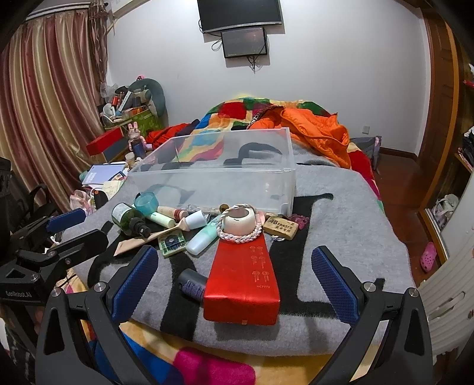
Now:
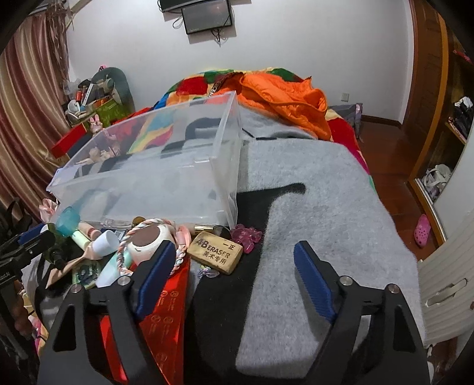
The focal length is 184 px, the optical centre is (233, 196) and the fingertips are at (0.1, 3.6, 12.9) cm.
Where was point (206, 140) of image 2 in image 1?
[261, 160]
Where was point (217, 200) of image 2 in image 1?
[285, 195]
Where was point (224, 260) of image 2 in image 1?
[289, 230]
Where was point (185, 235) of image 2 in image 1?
[261, 217]
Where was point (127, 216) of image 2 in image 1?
[209, 204]
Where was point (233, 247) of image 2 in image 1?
[293, 224]
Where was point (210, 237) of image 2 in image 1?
[278, 218]
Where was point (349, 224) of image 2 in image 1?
[359, 218]
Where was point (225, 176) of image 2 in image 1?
[292, 183]
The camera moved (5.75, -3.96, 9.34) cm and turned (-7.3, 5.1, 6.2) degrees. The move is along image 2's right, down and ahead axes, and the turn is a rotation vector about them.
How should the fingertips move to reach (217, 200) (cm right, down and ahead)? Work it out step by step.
In image 1: (285, 195)
Lens distortion: too large to triangulate
Depth by eye ≈ 14.0 cm
Right of the camera = (x − centre x) × depth / focal length = (217 − 233) × 14.0 / 184 = -1.2 cm
Down from the camera = (y − centre y) × depth / focal length = (200 − 196) × 14.0 / 184 = 0.3 cm
From the fingertips = (right, down, depth) − fingertips = (-1.2, 0.3, 14.0) − (0.1, 3.6, 12.9) = (-1.3, -3.3, 1.1) cm
Between the fingers? no
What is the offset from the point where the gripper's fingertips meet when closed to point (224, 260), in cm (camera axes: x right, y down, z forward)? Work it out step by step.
In image 1: (289, 230)
Lens distortion: small
Without the rotation = (289, 230) rotated by (7.3, -5.1, -6.2) degrees = (273, 201)
Shift in y = 201 − 260 = -59 px
Pixels from centre = 201 − 196 = 5 px
Depth = (focal length × move down − pixels from centre × move ahead) / shift = (184 × (-3.96) − 5 × 9.34) / (-59) = (-728.64 − 46.7) / (-59) = -775.34 / (-59) = 13.1 cm
Right of the camera ≈ -0.6 cm
Down from the camera ≈ 4.8 cm
From the fingertips = (right, down, depth) − fingertips = (-0.6, 4.8, 13.1) − (0.1, 3.6, 12.9) = (-0.7, 1.2, 0.2) cm
Between the fingers? maybe
